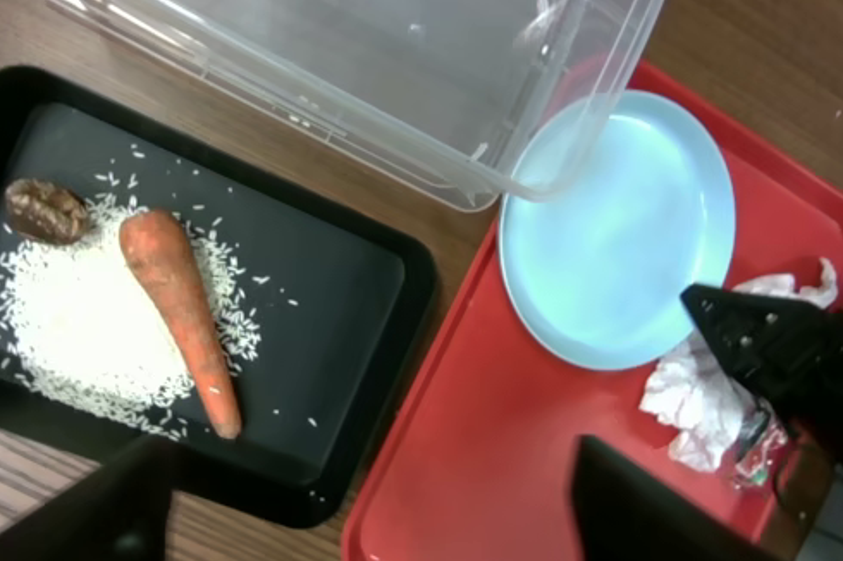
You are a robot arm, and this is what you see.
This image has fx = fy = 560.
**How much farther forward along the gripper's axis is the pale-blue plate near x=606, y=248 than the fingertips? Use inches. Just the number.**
11.3

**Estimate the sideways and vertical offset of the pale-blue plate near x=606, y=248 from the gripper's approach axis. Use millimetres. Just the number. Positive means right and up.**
[162, -89]

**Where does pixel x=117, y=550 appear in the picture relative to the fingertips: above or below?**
below

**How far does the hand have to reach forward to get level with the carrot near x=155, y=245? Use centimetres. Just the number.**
20.6

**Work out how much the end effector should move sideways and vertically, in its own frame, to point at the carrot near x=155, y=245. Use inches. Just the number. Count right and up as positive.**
[-4.7, -2.0]

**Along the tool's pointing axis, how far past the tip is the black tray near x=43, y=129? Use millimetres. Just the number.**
257

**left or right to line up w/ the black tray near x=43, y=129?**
left

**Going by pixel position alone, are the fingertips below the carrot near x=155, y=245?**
yes

